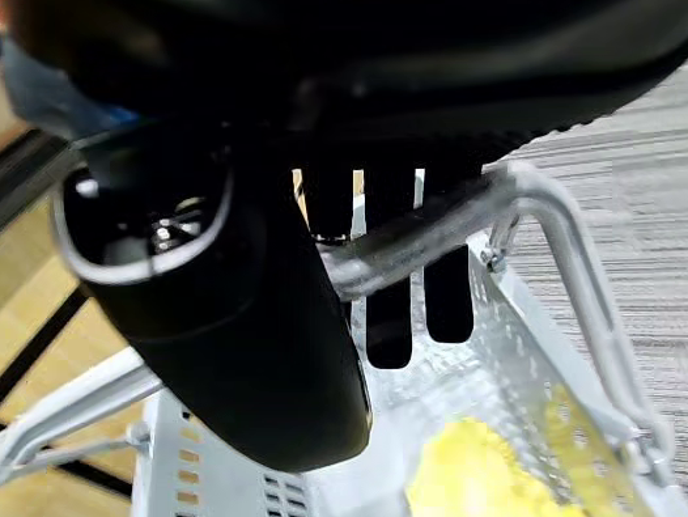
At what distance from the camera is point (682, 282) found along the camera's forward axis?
2.208 feet

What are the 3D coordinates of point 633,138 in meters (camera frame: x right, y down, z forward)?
(0.742, -0.307, 1.003)

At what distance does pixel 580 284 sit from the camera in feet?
0.415

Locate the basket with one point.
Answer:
(206, 513)

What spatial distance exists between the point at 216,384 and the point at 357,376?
0.106 ft

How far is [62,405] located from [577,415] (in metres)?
0.230

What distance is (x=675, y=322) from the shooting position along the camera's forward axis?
62.3 cm

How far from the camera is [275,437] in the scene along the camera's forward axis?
8.1 centimetres

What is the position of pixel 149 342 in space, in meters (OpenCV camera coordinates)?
(-0.030, 0.013, 0.061)

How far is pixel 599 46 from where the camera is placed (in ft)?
0.160

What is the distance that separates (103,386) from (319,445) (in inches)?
3.57

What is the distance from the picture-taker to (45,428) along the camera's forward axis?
143mm

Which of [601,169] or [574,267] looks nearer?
[574,267]

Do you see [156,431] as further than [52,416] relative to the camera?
Yes

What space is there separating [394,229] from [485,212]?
0.022 m

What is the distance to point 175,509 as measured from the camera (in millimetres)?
249

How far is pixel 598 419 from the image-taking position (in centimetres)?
16.9

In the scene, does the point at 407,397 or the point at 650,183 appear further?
the point at 650,183
